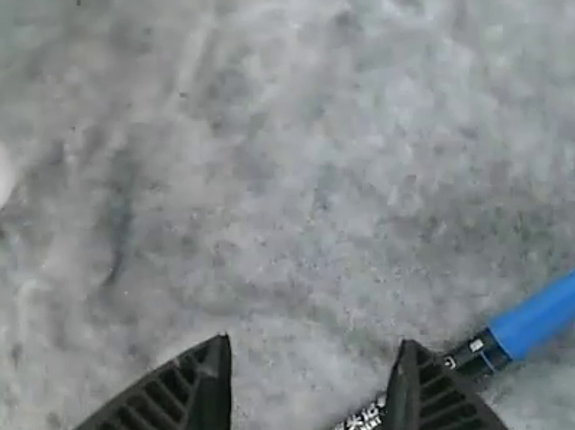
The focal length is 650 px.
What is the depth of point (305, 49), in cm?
18.0
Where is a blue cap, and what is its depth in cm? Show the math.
Pixel: (523, 326)
Edges: (537, 293), (561, 329)
Span in pixels = √((561 - 537)² + (329 - 293)²) = 43 px
Real span ≈ 1.0 cm
Distance = focal length · real span / span in pixels = 650 · 1.0 / 43 = 15.1 cm
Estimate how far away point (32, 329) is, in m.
0.209
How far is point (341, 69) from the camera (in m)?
0.177
